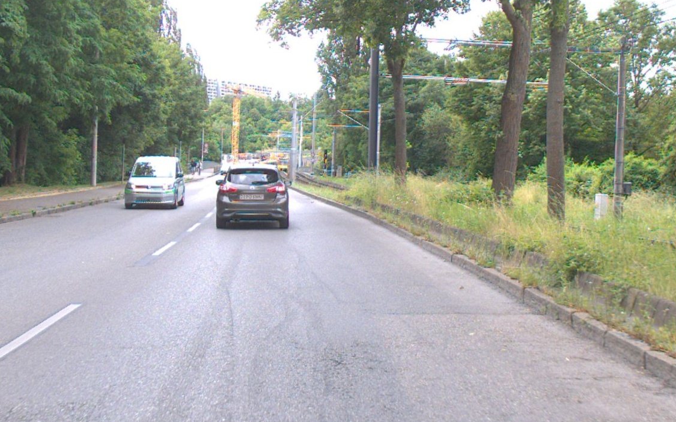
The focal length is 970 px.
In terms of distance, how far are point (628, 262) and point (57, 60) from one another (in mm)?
29087

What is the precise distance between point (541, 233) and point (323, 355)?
6.47 m

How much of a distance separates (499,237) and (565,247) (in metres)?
3.78

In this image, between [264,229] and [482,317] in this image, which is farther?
[264,229]

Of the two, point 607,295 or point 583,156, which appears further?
point 583,156

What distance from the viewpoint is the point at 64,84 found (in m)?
39.6

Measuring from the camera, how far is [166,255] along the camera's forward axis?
649 inches

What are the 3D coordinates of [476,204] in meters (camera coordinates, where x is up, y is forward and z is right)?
(0.13, 20.48, 2.90)

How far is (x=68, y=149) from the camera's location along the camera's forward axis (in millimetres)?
48378

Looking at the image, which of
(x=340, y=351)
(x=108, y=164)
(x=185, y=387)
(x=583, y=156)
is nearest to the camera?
(x=185, y=387)

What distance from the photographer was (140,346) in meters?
8.13

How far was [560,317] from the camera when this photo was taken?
1003cm

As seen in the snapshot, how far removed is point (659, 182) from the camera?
48.2 m

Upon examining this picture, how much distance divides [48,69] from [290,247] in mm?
18185

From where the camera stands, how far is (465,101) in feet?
224

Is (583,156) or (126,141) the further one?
(583,156)

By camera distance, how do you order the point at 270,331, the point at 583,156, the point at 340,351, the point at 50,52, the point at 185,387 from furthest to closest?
the point at 583,156 → the point at 50,52 → the point at 270,331 → the point at 340,351 → the point at 185,387

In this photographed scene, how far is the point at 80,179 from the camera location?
171 ft

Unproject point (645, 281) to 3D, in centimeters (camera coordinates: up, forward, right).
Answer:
(-65, 958, 300)

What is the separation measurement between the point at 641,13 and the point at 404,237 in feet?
165

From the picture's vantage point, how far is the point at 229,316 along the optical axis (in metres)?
9.92

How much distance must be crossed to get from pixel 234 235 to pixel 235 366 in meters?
14.0

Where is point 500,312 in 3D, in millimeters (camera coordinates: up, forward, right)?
(-1030, 10440, 1731)
